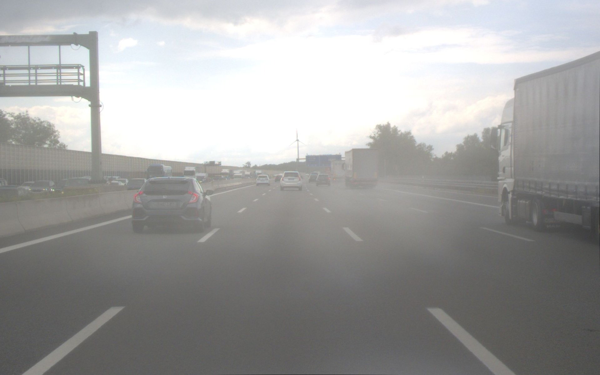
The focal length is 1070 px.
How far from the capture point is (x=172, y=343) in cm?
956

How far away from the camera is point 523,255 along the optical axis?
759 inches

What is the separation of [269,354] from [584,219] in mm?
16066

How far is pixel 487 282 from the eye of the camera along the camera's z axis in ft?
48.5

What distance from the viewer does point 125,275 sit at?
15.6 meters

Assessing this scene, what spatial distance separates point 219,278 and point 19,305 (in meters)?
3.59

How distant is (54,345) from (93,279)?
18.9 feet

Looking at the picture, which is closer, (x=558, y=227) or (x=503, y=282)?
(x=503, y=282)

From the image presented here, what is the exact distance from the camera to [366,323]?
10.8 m

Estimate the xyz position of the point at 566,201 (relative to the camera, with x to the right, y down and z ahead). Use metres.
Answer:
(6.45, 0.43, 25.71)

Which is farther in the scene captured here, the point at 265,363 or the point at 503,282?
the point at 503,282

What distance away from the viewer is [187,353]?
8.95 metres

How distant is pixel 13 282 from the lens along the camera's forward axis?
1470cm

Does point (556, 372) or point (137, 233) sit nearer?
point (556, 372)

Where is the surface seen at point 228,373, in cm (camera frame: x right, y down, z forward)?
(-52, 142, 808)

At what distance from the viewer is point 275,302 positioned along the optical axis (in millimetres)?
12392

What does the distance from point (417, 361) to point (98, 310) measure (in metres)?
4.54

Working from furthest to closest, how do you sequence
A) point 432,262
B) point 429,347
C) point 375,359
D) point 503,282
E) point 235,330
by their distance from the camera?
1. point 432,262
2. point 503,282
3. point 235,330
4. point 429,347
5. point 375,359

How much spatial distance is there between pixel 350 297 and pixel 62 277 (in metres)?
4.61

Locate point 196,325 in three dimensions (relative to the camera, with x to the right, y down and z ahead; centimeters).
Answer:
(-101, 141, 1068)

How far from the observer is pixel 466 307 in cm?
1220

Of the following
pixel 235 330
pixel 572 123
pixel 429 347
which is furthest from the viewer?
pixel 572 123

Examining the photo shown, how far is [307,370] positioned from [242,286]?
5.89 meters
